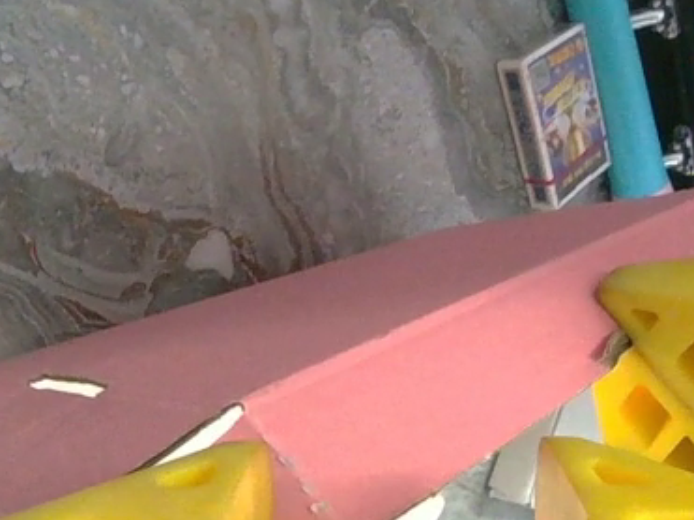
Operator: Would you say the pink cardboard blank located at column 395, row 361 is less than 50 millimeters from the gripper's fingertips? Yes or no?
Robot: yes
